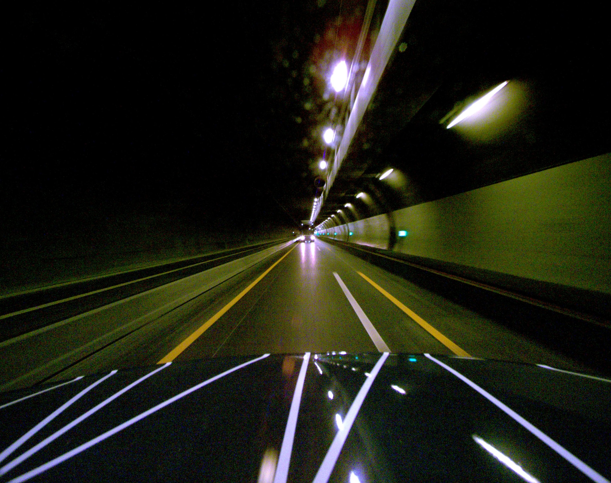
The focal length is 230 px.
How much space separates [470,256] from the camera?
9.15m

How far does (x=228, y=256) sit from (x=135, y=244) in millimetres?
6160

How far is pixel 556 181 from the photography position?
5690 mm

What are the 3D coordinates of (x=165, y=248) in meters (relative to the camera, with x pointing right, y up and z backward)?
(-9.89, -0.46, -16.51)

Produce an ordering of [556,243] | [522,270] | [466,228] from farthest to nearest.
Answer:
1. [466,228]
2. [522,270]
3. [556,243]

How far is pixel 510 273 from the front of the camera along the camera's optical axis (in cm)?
723

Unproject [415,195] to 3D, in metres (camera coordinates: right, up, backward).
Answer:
(6.10, 2.56, -12.69)

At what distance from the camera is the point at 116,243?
12.5 metres

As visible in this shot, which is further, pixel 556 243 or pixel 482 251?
pixel 482 251

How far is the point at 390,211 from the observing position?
693 inches

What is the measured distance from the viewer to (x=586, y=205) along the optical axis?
17.2ft

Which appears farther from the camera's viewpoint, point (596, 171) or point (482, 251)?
point (482, 251)

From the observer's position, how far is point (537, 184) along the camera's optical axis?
6.20m

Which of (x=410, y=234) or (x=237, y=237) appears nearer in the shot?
(x=410, y=234)

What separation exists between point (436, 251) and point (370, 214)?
38.8 ft

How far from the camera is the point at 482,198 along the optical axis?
27.2 feet

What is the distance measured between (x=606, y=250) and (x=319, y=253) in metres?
15.3

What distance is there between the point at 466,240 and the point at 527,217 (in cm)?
289

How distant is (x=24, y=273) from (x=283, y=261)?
1055 centimetres

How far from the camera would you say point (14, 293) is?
291 inches

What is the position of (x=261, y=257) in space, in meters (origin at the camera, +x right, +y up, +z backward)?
(-2.64, -0.96, -14.03)

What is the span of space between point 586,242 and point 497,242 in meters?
2.62

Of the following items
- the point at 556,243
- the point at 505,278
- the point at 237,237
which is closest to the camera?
the point at 556,243
